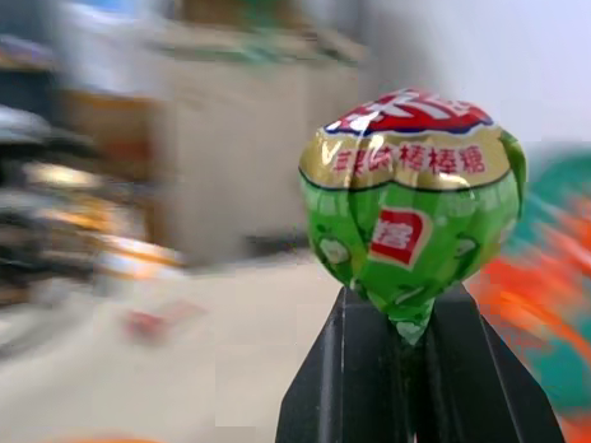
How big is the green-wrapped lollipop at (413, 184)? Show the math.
Actual span ≈ 3.1 cm
Endpoints: (333, 274), (481, 110)
Span in pixels = √((481 − 333)² + (274 − 110)²) = 221 px
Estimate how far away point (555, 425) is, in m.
0.062
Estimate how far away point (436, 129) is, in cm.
6.6
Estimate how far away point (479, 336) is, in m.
0.071
